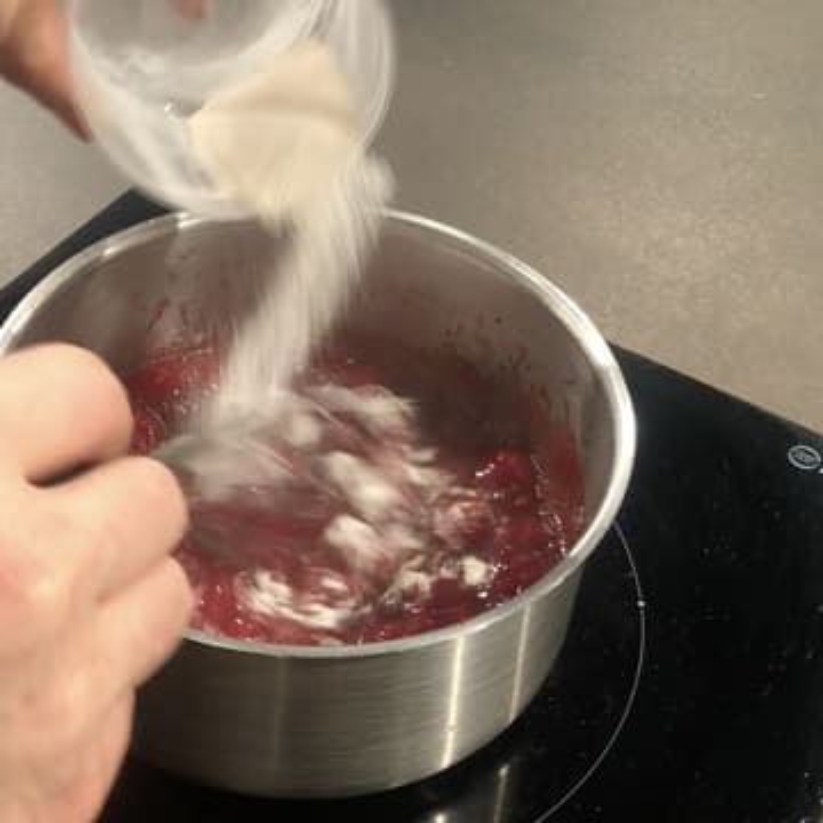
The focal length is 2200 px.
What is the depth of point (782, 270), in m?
0.716
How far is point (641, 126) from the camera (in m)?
0.778
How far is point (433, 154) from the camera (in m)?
0.760
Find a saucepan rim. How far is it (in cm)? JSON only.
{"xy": [499, 266], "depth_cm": 61.2}
